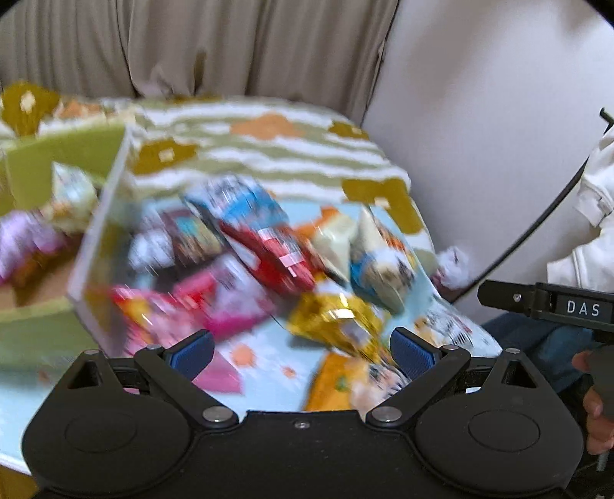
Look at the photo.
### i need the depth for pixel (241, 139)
Maybe 89.4 cm.

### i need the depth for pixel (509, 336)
Maybe 40.8 cm.

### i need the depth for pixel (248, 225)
Maybe 33.6 cm.

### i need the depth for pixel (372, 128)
Maybe 137.8 cm.

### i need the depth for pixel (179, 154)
Maybe 78.9 cm.

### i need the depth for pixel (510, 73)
Maybe 56.3 cm.

